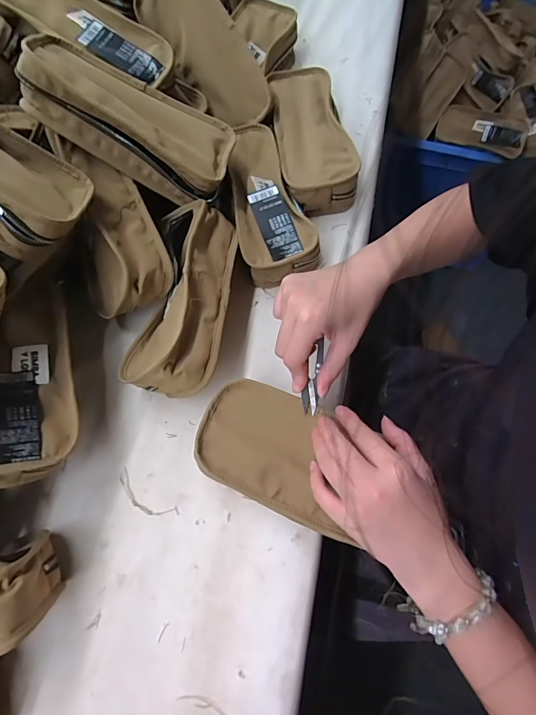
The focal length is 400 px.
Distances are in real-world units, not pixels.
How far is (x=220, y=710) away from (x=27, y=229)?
40.8 cm

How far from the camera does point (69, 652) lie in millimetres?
355

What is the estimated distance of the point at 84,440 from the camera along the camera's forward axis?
15.89 inches

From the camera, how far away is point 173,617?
0.356m

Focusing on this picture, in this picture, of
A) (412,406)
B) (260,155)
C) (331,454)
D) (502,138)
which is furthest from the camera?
(502,138)

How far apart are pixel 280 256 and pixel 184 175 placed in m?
0.121

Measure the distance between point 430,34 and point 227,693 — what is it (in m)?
1.124

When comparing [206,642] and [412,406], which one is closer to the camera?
[206,642]

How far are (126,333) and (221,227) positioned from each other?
154mm

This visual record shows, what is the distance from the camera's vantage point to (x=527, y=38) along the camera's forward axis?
2.963 feet

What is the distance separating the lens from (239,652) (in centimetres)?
34.7

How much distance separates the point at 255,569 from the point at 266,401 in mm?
149

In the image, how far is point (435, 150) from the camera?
2.861 feet

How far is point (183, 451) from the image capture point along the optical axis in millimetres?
396

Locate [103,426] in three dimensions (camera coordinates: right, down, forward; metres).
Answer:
(-0.165, 0.068, 0.408)

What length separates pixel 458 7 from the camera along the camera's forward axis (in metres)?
0.891

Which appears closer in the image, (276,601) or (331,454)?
(331,454)

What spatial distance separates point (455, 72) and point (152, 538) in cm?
107.6

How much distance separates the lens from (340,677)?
1.023 m

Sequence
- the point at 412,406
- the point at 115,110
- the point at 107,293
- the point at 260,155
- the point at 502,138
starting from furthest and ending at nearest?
the point at 502,138, the point at 412,406, the point at 260,155, the point at 107,293, the point at 115,110

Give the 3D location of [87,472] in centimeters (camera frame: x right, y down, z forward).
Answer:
(-17.2, 10.9, 39.3)

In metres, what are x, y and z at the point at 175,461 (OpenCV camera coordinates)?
(-0.089, 0.099, 0.394)
